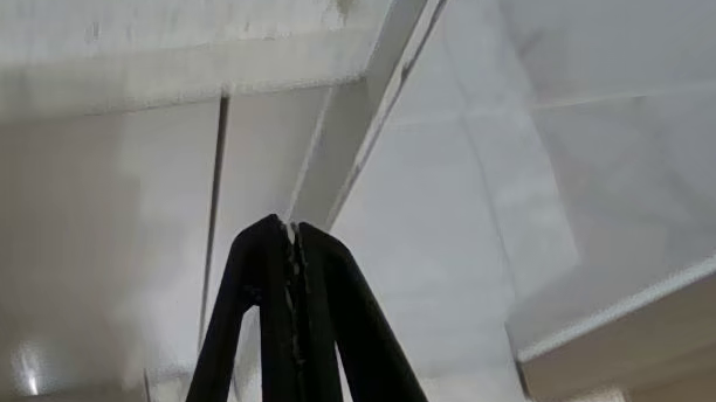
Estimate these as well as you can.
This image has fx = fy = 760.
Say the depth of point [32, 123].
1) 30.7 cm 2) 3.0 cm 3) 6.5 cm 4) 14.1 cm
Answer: 1
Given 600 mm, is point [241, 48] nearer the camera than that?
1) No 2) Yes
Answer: 2
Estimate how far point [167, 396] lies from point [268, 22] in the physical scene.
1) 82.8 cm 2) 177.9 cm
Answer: 1
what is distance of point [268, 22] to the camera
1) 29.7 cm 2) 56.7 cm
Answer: 1
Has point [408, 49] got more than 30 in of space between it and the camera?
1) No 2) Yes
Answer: 1
